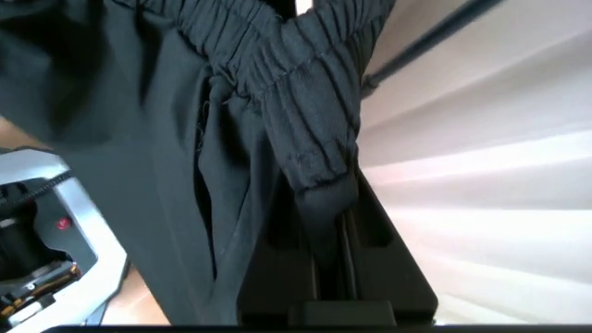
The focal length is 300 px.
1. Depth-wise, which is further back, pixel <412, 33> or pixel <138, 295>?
pixel <138, 295>
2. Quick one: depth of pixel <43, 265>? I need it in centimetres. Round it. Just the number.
78
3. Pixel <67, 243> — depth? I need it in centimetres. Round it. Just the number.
79
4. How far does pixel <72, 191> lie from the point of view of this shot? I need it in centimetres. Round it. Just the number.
79
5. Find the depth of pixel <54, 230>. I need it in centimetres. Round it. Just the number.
78
